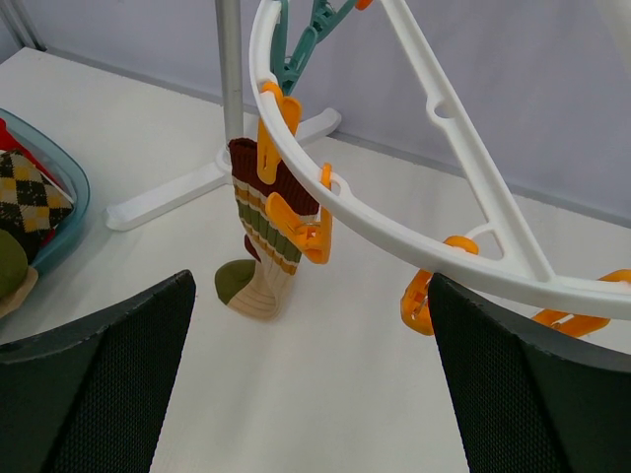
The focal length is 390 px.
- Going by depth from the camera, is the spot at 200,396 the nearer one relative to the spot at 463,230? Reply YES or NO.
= YES
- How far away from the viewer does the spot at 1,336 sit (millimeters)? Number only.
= 404
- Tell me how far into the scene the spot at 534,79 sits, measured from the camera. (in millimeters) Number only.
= 474
